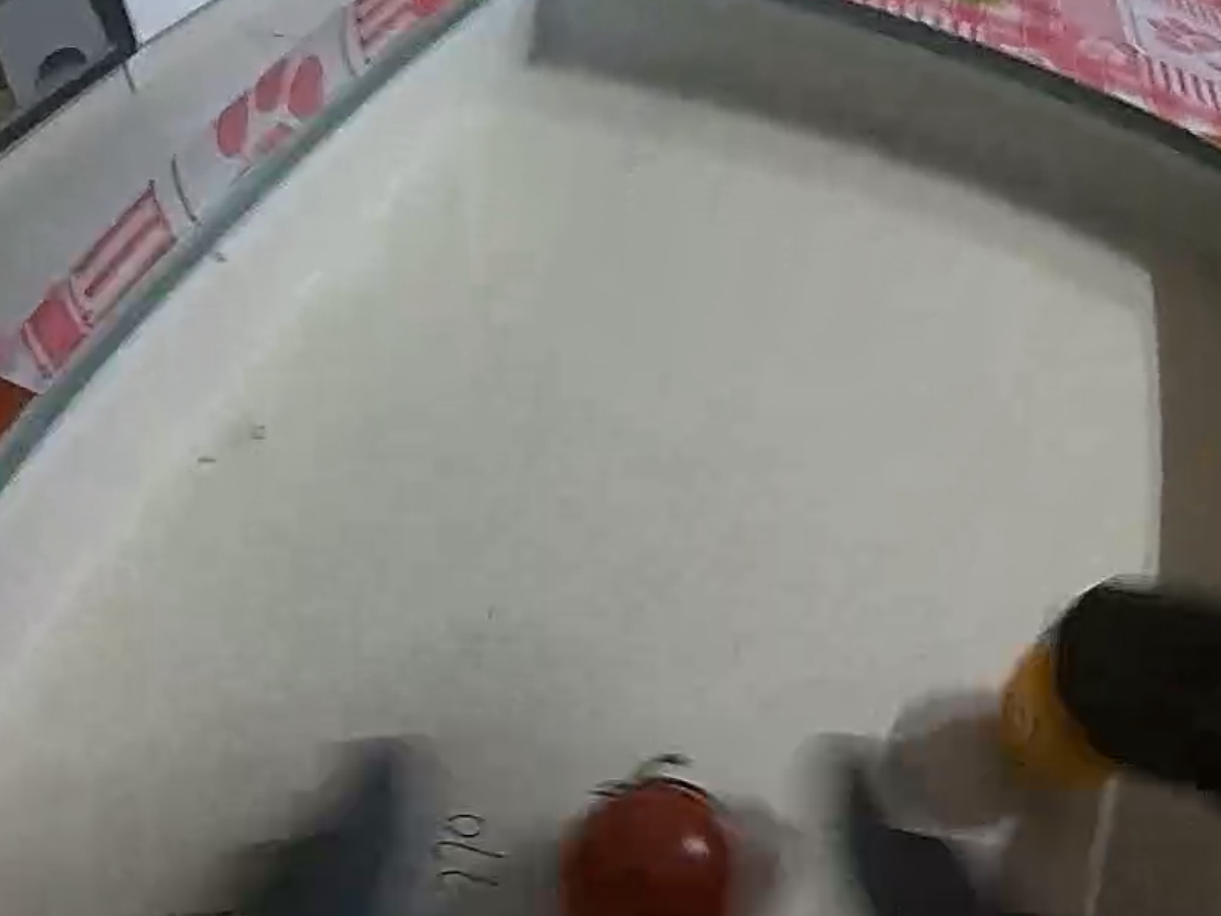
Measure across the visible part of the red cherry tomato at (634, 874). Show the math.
Real size ≈ 2.1 cm
Edges: (561, 874), (733, 874)
Size in the image = 733 − 561 = 172 px
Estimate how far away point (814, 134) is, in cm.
22.8
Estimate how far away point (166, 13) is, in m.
1.203
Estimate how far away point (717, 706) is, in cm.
14.4
